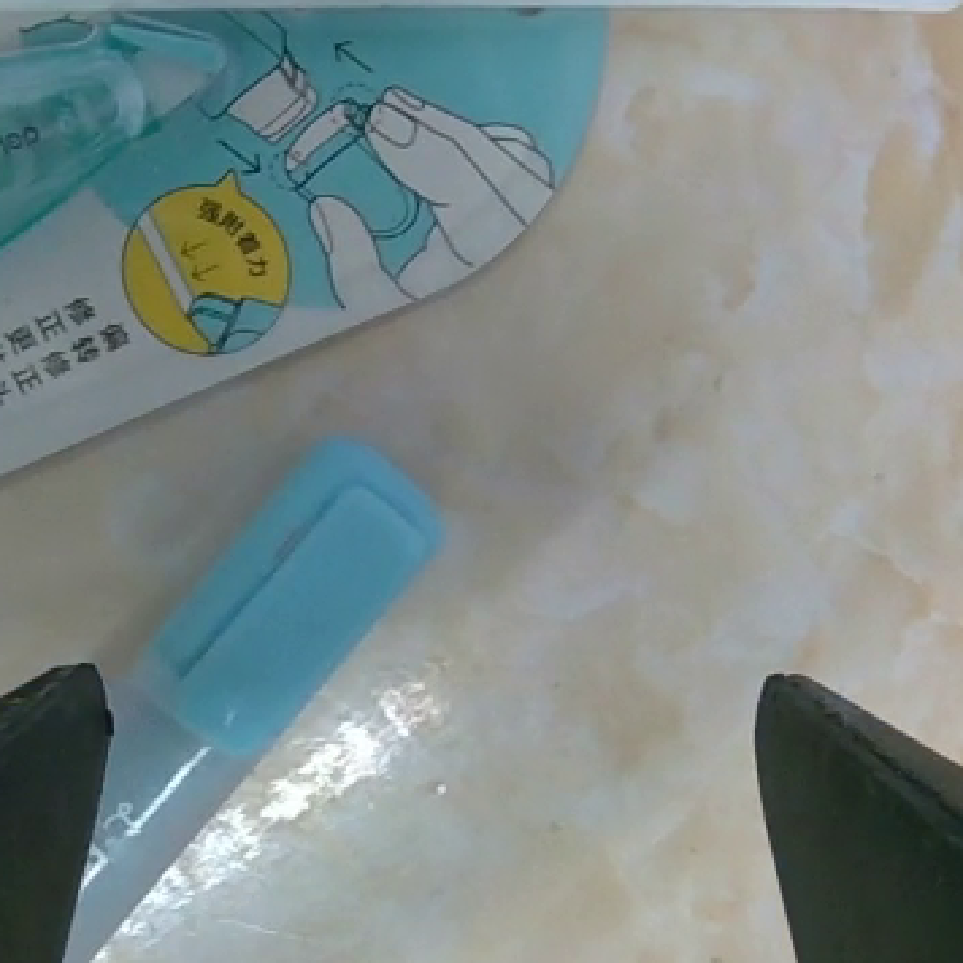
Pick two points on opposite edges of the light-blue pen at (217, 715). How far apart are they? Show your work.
Physical size ≈ 2.2 cm
Endpoints: (142, 652), (262, 753)
Size in pixels = √((262 − 142)² + (753 − 652)²) = 157 px
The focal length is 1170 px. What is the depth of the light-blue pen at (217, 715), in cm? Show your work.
Distance = focal length × physical size / size in pixels = 1170 × 2.2 / 157 = 16.4 cm
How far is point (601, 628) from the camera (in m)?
0.191
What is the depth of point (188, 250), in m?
0.158
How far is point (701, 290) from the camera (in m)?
0.181
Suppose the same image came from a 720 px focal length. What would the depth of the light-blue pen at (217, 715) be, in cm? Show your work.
Distance = focal length × physical size / size in pixels = 720 × 2.2 / 157 = 10.1 cm
